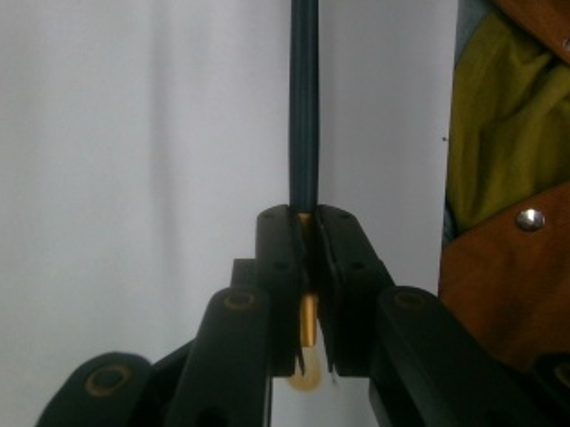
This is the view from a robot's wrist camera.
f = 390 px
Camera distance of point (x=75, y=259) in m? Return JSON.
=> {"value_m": 0.17}
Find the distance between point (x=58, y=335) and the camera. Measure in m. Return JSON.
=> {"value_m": 0.17}
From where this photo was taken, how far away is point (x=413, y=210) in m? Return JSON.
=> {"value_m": 0.19}
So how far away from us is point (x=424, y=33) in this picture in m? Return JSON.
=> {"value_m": 0.19}
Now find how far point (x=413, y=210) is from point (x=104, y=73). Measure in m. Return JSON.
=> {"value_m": 0.16}
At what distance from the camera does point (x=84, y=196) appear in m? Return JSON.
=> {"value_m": 0.17}
